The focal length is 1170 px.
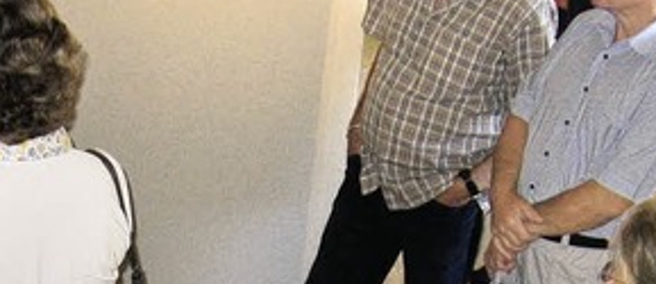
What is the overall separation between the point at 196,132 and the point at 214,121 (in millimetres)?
61

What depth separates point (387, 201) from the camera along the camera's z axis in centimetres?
305

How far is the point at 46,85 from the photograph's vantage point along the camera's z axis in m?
1.82

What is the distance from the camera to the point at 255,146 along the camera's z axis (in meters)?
3.29

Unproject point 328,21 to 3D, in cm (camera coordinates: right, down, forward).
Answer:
(0, -32, 318)

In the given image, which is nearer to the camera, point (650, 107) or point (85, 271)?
point (85, 271)

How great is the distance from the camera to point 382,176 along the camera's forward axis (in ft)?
9.95

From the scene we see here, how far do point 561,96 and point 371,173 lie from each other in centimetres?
59

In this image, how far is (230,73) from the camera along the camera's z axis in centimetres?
321

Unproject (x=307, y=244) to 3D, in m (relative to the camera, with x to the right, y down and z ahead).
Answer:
(-0.06, 0.29, 3.41)

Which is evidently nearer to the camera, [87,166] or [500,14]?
[87,166]

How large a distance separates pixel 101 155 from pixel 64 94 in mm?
126

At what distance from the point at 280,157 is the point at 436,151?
54cm

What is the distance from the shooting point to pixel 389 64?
9.83 ft

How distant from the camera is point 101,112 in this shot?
3208 mm

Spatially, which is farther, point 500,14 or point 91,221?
point 500,14

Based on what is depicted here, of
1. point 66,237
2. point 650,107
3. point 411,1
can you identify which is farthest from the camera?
point 411,1

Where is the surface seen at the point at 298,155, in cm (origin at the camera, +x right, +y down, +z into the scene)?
(-8, 4, 331)

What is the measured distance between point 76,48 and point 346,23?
1.39 meters

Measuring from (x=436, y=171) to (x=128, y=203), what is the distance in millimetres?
1213

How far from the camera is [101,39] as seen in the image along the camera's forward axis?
3131 millimetres

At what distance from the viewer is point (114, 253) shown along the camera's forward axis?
1.90 m

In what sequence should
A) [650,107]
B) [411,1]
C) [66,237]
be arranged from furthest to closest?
[411,1] → [650,107] → [66,237]
